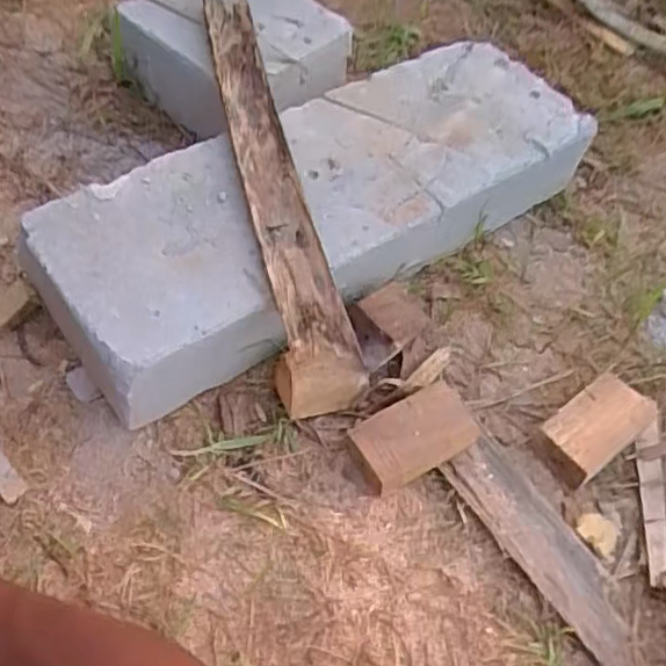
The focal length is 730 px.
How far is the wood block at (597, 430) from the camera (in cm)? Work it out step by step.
Endpoints: (555, 475), (645, 395)
Physical size ≈ 10.8 cm
Size in the image = √((645 − 555)² + (475 − 395)²) = 120 px
Depth = focal length × physical size ÷ size in the image = 730 × 10.8 ÷ 120 = 65.7 cm
